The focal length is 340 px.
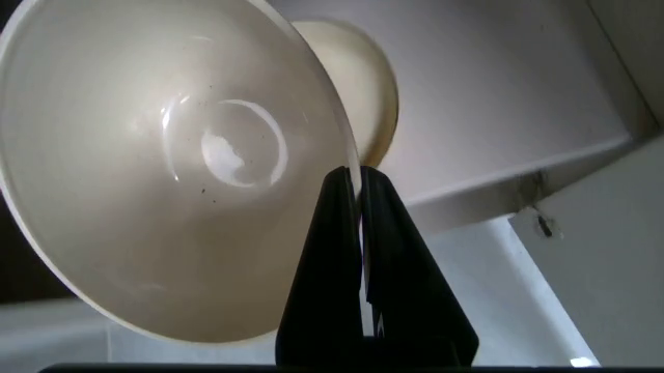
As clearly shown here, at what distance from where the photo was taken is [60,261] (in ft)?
0.480

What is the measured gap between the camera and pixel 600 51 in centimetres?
18.4

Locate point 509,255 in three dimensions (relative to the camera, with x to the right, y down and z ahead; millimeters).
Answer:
(291, 114, 552)

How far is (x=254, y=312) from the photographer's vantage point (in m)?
0.157

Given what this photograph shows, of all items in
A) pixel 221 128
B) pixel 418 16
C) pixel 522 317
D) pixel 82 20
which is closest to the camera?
pixel 82 20

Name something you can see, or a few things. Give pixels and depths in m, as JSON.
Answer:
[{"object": "bowl", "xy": [177, 165], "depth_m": 0.184}]

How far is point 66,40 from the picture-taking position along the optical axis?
5.29 inches

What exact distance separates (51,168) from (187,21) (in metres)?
0.088

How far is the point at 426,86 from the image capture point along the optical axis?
23.1cm

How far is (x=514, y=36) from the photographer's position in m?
0.219

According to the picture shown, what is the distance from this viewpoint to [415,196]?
0.220 meters

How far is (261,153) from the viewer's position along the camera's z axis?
0.181 metres

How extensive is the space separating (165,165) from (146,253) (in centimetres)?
4.7

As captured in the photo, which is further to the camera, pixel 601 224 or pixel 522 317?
pixel 522 317

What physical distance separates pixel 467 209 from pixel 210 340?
0.385 metres

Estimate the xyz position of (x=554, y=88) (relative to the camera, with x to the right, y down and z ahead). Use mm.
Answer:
(135, -58, 205)

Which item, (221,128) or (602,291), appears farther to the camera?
(602,291)

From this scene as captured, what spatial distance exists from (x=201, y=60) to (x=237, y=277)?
0.108 m
